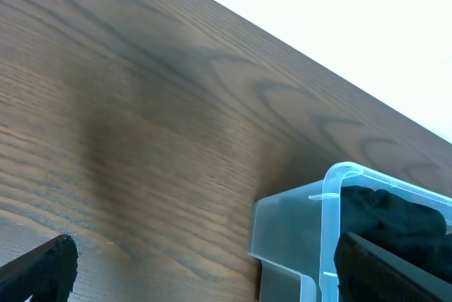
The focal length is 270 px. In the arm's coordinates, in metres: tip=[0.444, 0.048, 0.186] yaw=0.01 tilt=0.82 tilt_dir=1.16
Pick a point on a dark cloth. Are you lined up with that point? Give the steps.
Dark cloth: pixel (398, 223)
Going straight down, the gripper lands at: (119, 235)
Gap right in the image ≈ 0.235 m
Gap up in the image ≈ 0.012 m
Image right, in the arm's axes = (cos(yaw), sin(yaw)) = (cos(0.01), sin(0.01)) = (1.000, 0.010)
Image up, in the arm's axes = (-sin(yaw), cos(yaw)) = (-0.010, 1.000)
Move = gap right × image right + gap up × image up = 0.235 × (1.000, 0.010) + 0.012 × (-0.010, 1.000) = (0.235, 0.014) m
Goal = tip + move = (0.444, 0.048) + (0.235, 0.014) = (0.679, 0.062) m
Distance to move = √(0.235² + 0.014²) = 0.235 m
Lined up (within 0.02 m)? 0.235 ≥ 0.02, so no
